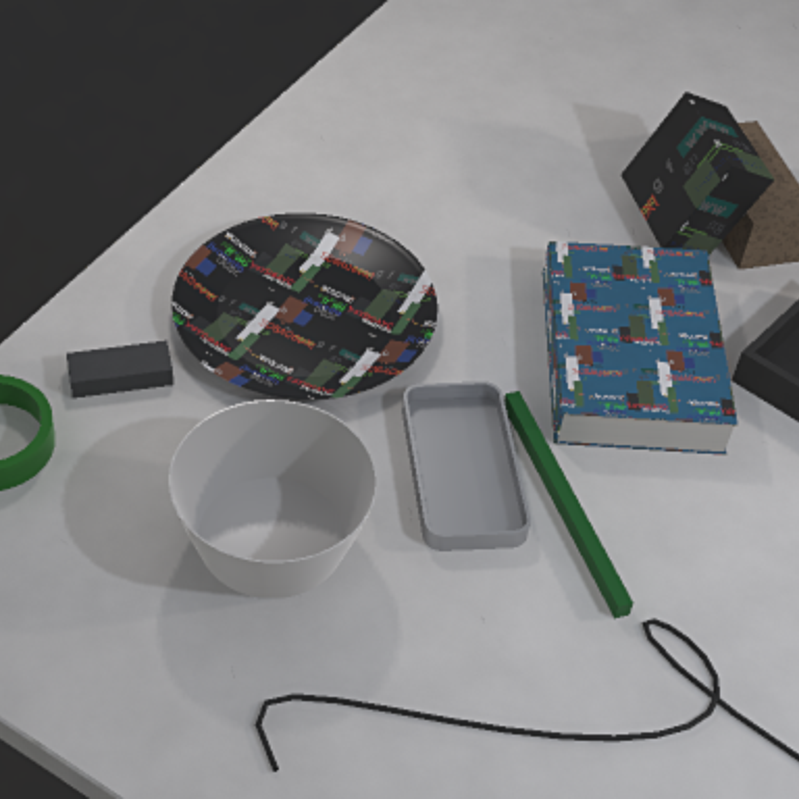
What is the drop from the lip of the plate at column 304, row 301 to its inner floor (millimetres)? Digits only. 13
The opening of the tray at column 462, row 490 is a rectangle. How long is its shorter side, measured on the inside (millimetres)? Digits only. 69
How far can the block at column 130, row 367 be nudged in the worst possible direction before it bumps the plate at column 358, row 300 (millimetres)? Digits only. 11
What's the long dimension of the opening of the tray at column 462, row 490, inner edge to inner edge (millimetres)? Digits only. 137
